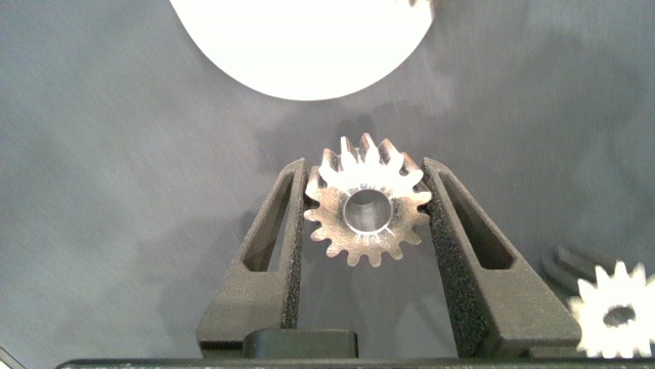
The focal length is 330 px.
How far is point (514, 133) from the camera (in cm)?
17.4
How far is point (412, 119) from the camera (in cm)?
17.2
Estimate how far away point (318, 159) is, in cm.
17.6
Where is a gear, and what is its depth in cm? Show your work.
Position in the image: (381, 213)
Edges: (307, 195), (423, 204)
Apparent span = √((423 - 307)² + (204 - 195)²) = 116 px
True span ≈ 3.6 cm
Depth = focal length · true span / apparent span = 330 · 3.6 / 116 = 10.2 cm
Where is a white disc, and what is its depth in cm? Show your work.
Position in the image: (305, 49)
Edges: (201, 50), (413, 50)
Apparent span = 413 - 201 = 212 px
True span ≈ 10.7 cm
Depth = focal length · true span / apparent span = 330 · 10.7 / 212 = 16.7 cm
